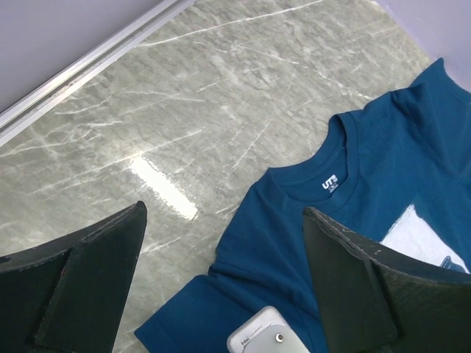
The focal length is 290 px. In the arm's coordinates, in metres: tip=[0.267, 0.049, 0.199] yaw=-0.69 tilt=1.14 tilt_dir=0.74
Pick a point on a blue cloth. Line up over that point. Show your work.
Blue cloth: pixel (388, 173)
Spot straight below the gripper: (178, 231)
Gap right in the image ~ 0.291 m
Gap up in the image ~ 0.090 m
Image right, in the arm's axes = (cos(yaw), sin(yaw)) = (cos(-0.69), sin(-0.69)) = (0.771, -0.637)
Image up, in the arm's axes = (-sin(yaw), cos(yaw)) = (0.637, 0.771)
Move = gap right * image right + gap up * image up = 0.291 * (0.771, -0.637) + 0.090 * (0.637, 0.771) = (0.282, -0.116) m
Goal = tip + move = (0.267, 0.049) + (0.282, -0.116) = (0.549, -0.067) m
Distance to move = sqrt(0.282**2 + (-0.116)**2) = 0.305 m
Lined up before moving (within 0.02 m)? 0.305 >= 0.02, so no
